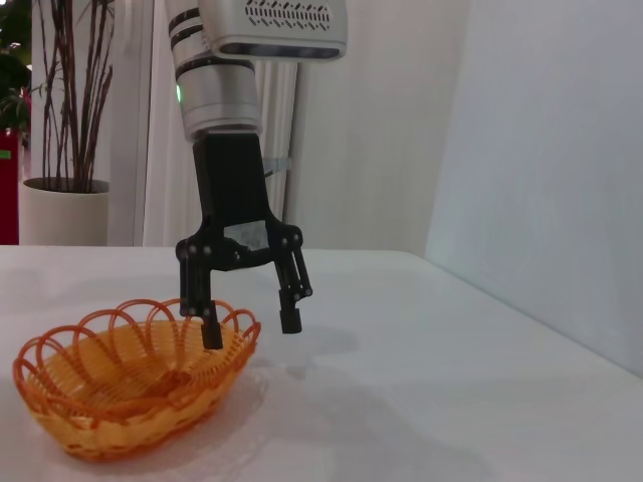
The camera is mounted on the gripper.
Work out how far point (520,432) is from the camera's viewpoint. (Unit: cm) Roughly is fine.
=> The depth is 42 centimetres.
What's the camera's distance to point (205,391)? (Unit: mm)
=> The camera is 357 millimetres from point (205,391).
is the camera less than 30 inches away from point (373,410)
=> Yes
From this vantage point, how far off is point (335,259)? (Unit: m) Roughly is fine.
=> Close to 0.83 metres.
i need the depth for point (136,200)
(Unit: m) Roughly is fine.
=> Roughly 1.95 metres from the viewpoint.
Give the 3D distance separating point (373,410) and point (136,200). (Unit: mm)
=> Roughly 1672 millimetres in a straight line.
